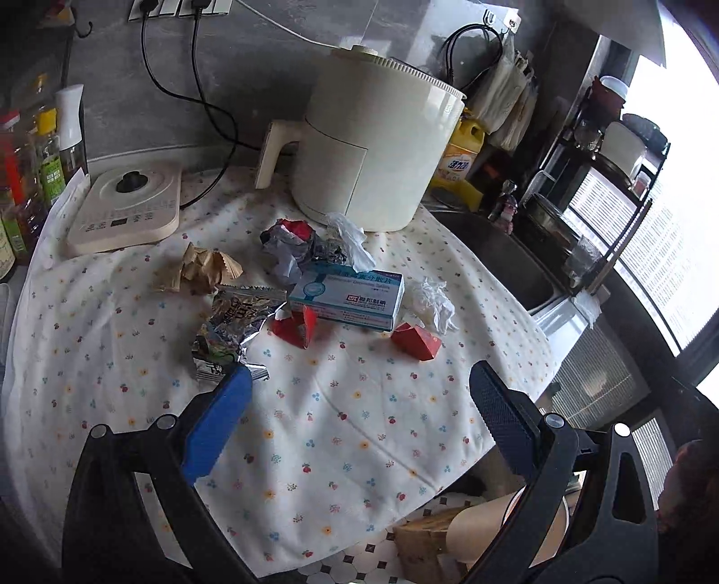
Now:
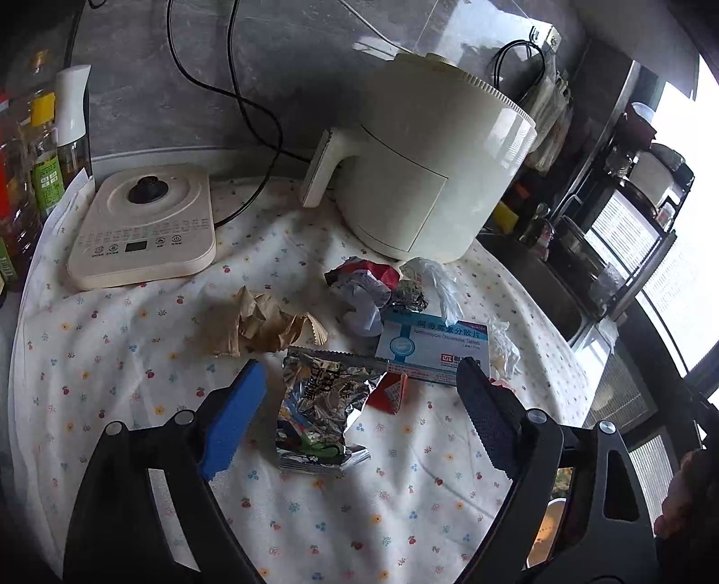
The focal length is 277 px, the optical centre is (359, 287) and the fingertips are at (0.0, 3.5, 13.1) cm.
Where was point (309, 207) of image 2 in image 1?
[260, 188]
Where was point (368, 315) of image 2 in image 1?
[287, 264]
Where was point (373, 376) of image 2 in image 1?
[273, 305]
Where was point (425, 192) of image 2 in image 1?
[351, 165]
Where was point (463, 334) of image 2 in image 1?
[375, 280]
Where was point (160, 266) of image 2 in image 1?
[135, 234]
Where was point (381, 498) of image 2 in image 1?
[275, 416]
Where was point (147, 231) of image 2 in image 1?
[128, 211]
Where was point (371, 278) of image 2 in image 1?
[285, 231]
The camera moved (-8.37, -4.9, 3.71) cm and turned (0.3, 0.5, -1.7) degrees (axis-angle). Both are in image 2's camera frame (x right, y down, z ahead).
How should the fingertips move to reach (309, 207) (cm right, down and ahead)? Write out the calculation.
Same point in image 1: (260, 188)
Lens distortion: too large to triangulate
Depth by eye ≈ 34.8 cm
Right of the camera ≈ -6.5 cm
Down from the camera ≈ -10.5 cm
Offset = (right, down, depth) − fingertips = (-6.5, -10.5, 34.8) − (0.0, 3.5, 13.1) = (-6.5, -14.0, 21.7) cm
Between the fingers? no
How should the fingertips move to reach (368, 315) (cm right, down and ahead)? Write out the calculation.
Same point in image 1: (287, 264)
Lens distortion: small
Corrected for the turn = (287, 264) rotated by (-0.3, -0.5, 1.7) degrees = (285, 263)
Shift in x = 285 − 368 = -83 px
Pixels from centre = 285 − 359 = -74 px
Depth = (focal length × move right − pixels from centre × move ahead) / shift = (277 × (-8.37) − (-74) × 3.71) / (-83) = (-2318.49 − (-274.54)) / (-83) = -2043.95 / (-83) = 24.6 cm
Right of the camera = (x − centre x) × depth / focal length = (368 − 359) × 24.6 / 277 = 0.8 cm
Down from the camera = (y − centre y) × depth / focal length = (315 − 287) × 24.6 / 277 = 2.5 cm
Offset = (right, down, depth) − fingertips = (0.8, 2.5, 24.6) − (0.0, 3.5, 13.1) = (0.8, -1.0, 11.5) cm
Between the fingers? no
